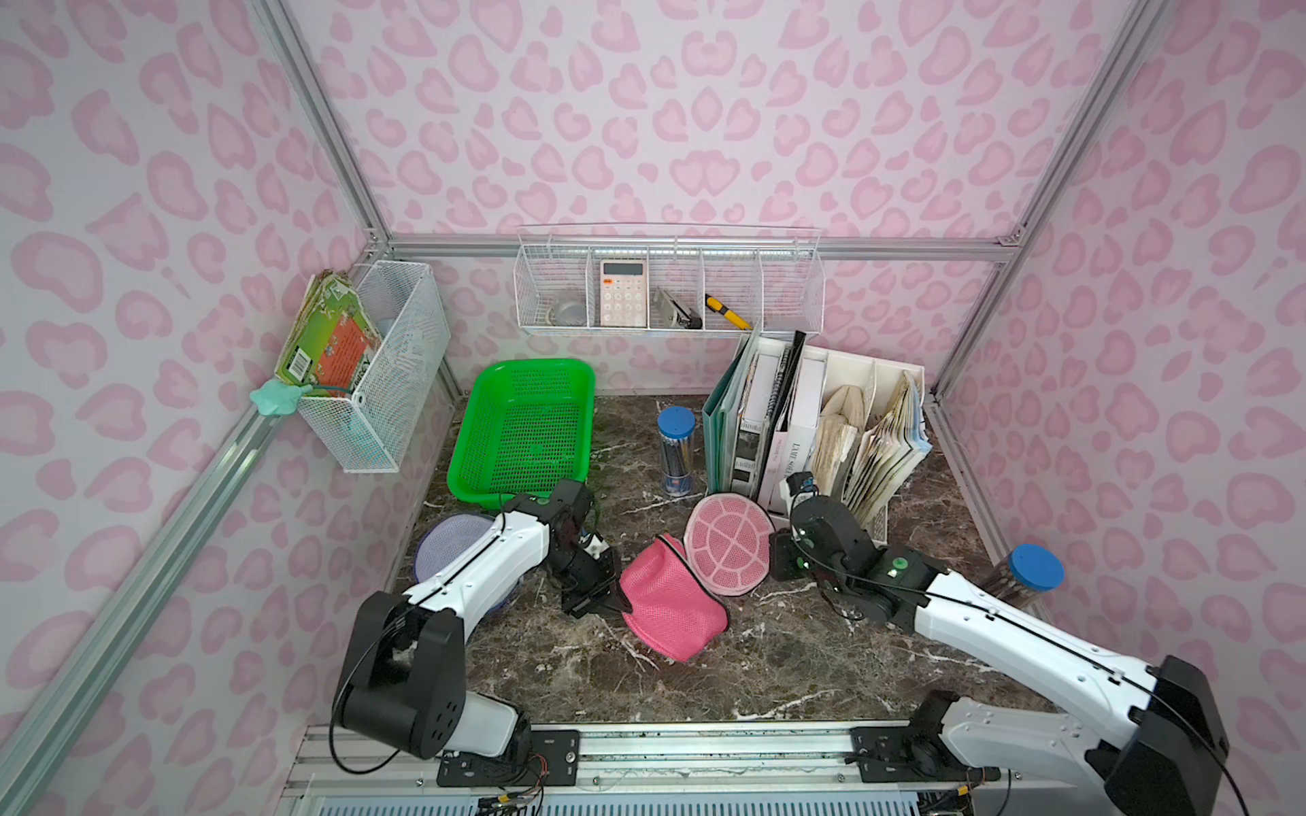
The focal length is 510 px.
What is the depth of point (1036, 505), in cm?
96.7
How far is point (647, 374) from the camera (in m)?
1.23
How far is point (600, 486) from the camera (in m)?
1.07
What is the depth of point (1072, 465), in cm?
88.9
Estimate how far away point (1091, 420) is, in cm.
84.6
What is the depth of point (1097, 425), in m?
0.83
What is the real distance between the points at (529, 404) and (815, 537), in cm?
81.8
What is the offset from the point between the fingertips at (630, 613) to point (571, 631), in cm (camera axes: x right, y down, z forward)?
-10.7, 5.7, 7.3
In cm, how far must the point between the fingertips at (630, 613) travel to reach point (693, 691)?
16.4
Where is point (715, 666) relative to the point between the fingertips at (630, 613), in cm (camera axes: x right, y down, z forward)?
13.7, 10.1, 3.8
